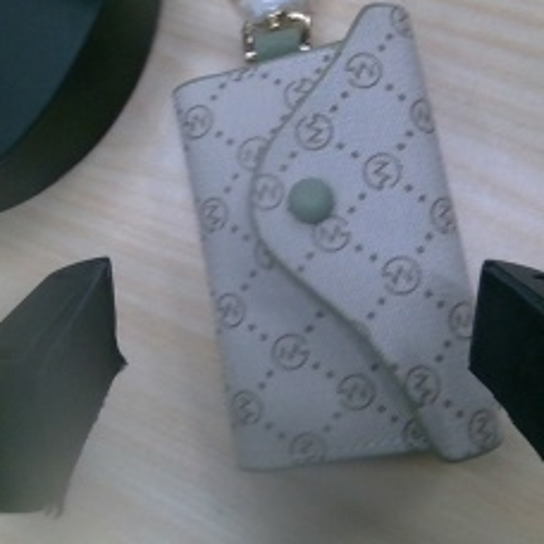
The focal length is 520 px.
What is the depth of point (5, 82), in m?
0.162
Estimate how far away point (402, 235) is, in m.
0.118
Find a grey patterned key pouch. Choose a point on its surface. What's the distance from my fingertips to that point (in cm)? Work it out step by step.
Where the fingertips would meet: at (288, 287), depth ≈ 11.2 cm
Grey patterned key pouch: at (342, 292), depth ≈ 11.6 cm
Forward = object depth - fingertip depth = 11.6 - 11.2 = 0.4 cm
Right of the fingertips ≈ 1.2 cm
Down from the fingertips ≈ 0.1 cm
Total distance = sqrt(forward^2 + right^2 + down^2) = sqrt(0.4^2 + 1.2^2 + 0.1^2) = 1.3 cm
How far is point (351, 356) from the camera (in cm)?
12.2
